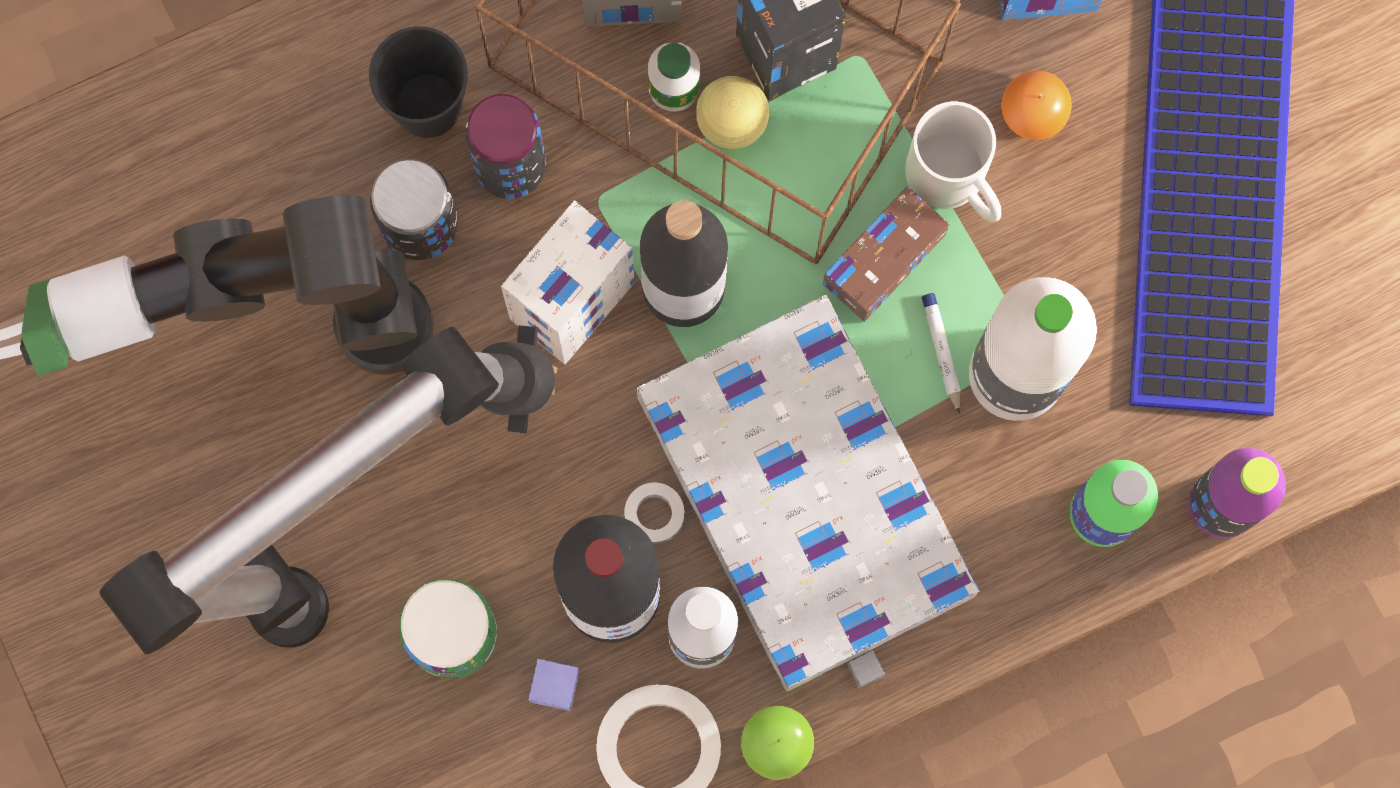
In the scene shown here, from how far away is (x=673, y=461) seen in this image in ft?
9.83

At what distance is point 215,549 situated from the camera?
2.56 meters

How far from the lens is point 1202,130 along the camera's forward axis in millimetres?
3084

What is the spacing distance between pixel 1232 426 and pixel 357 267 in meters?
0.86

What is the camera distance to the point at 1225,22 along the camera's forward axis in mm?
3100

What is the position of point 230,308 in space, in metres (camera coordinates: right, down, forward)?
(-0.399, -0.073, 2.857)

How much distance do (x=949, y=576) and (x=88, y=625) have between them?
30.48 inches

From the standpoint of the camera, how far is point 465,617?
2.93 meters

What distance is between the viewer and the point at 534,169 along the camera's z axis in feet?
9.89

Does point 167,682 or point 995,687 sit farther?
point 995,687

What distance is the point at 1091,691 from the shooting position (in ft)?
12.14

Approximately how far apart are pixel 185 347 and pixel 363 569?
10.31 inches

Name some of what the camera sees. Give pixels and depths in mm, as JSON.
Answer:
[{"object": "box", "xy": [569, 281], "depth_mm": 2908}]

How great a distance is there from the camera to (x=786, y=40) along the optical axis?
2918 millimetres

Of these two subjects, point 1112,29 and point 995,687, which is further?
point 995,687

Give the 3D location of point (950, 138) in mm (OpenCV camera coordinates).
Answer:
(231, -235, 3094)

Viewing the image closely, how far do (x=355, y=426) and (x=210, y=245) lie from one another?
304mm

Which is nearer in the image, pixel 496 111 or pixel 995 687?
pixel 496 111
